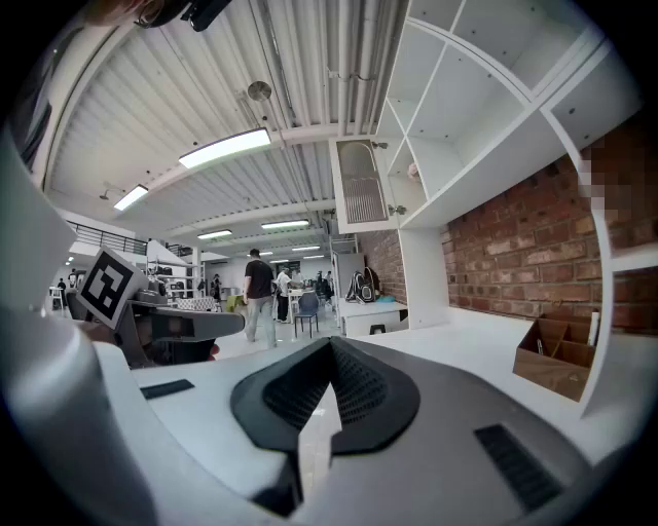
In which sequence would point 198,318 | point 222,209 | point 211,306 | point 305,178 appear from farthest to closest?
1. point 211,306
2. point 222,209
3. point 305,178
4. point 198,318

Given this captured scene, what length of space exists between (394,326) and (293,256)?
3.94m

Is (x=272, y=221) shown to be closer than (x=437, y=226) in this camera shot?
No

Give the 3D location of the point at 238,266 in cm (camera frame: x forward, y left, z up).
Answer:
(493.3, 320.4, -18.3)

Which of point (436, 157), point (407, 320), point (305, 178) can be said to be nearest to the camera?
point (436, 157)

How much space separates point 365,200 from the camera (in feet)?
2.50

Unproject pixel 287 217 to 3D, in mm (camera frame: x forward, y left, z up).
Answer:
(3978, 1144, 1179)

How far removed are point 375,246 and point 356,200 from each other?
5.202 ft

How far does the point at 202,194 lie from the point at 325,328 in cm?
386.1

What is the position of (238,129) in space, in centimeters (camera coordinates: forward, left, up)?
(141.2, 114.5, 163.5)

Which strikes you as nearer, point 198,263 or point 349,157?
point 349,157

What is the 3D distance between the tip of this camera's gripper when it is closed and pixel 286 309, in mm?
4118

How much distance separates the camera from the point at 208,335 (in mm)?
126

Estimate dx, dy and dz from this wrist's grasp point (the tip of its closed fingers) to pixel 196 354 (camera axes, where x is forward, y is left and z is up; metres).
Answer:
(0.036, 0.162, -0.066)

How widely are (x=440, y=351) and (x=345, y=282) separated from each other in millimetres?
2400

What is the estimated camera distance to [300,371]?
0.07 meters

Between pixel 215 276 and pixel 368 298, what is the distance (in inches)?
220.48

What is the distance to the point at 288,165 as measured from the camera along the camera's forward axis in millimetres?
2266

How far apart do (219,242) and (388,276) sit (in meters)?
5.24

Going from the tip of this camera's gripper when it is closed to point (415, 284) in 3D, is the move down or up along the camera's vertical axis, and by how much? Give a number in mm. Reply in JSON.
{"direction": "down", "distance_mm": 59}

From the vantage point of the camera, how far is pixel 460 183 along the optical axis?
1.077 feet

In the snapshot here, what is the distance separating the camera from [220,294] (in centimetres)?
484.8

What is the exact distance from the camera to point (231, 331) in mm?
147

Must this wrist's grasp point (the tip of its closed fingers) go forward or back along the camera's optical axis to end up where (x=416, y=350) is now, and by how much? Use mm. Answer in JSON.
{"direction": "forward", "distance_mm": 369}

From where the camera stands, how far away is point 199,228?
3619mm

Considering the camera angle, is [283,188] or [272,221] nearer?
[283,188]

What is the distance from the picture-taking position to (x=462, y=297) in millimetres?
656
